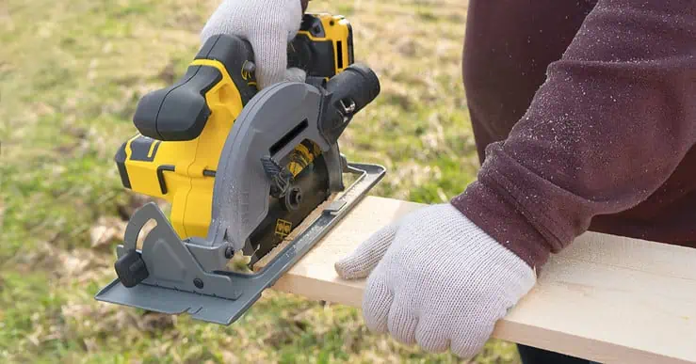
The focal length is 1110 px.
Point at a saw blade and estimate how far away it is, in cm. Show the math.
Pixel: (292, 201)
Endpoints: (250, 267), (320, 150)
Span in the image = sqrt((320 - 250)^2 + (267 - 150)^2) = 136 px
Actual span ≈ 12.3 cm
Depth = focal length * actual span / span in the image = 1110 * 12.3 / 136 = 100.4 cm
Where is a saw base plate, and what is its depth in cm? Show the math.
Pixel: (245, 281)
Endpoints: (104, 301), (383, 174)
Span in the image = sqrt((383 - 104)^2 + (301 - 174)^2) = 307 px
Actual span ≈ 25.8 cm
Depth = focal length * actual span / span in the image = 1110 * 25.8 / 307 = 93.3 cm
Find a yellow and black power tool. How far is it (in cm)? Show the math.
Pixel: (240, 172)
Endpoints: (138, 305), (348, 23)
Span in the image = sqrt((348 - 138)^2 + (305 - 23)^2) = 352 px
Actual span ≈ 30.4 cm
Depth = focal length * actual span / span in the image = 1110 * 30.4 / 352 = 95.9 cm
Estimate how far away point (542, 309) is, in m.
0.88
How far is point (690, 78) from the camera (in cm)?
83.8
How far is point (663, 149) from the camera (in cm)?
86.1
